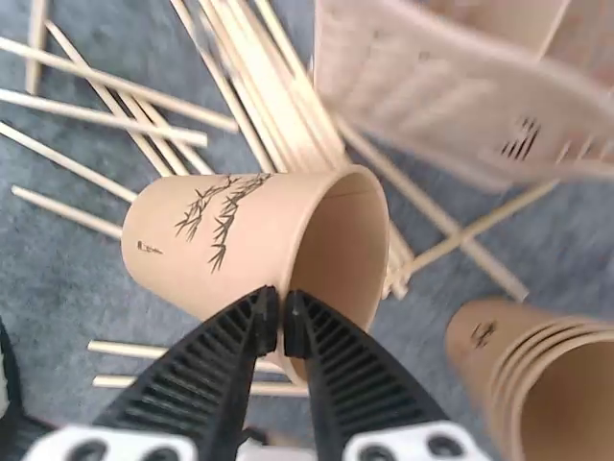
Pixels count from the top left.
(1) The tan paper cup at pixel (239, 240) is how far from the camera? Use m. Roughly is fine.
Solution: approx. 0.15 m
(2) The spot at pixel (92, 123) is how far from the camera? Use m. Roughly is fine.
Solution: approx. 0.26 m
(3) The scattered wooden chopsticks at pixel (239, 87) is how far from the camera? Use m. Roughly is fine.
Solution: approx. 0.26 m
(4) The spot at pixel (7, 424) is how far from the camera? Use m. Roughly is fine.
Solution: approx. 0.26 m
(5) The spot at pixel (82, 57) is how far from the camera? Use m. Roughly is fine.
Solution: approx. 0.25 m
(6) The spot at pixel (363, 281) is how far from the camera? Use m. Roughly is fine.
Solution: approx. 0.20 m
